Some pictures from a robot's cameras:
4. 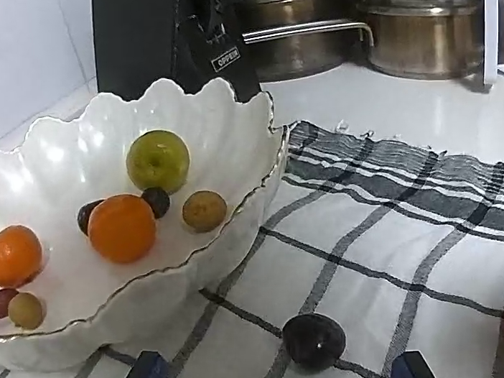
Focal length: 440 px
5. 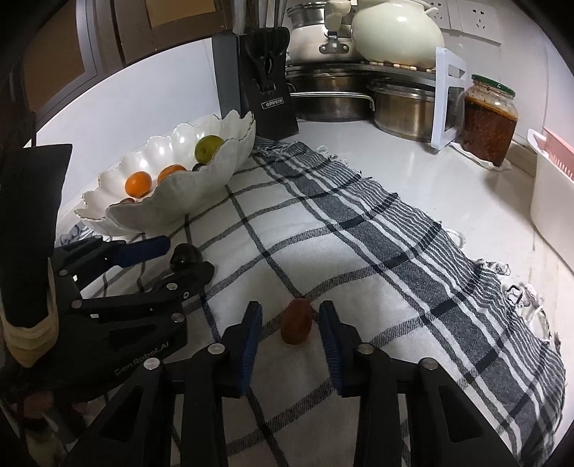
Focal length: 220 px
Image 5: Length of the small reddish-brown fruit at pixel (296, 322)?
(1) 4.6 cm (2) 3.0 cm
2
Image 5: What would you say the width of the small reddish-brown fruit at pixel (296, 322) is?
1.9 cm.
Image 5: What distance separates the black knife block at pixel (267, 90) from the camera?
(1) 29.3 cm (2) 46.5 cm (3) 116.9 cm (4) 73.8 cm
1
